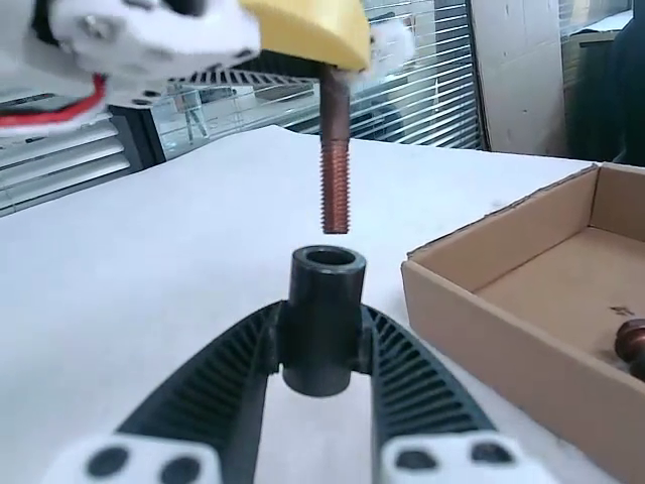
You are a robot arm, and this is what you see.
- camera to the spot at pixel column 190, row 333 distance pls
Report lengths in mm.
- roughly 246 millimeters
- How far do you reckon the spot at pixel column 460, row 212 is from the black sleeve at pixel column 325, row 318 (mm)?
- roughly 242 millimeters
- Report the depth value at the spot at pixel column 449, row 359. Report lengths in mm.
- roughly 203 millimeters
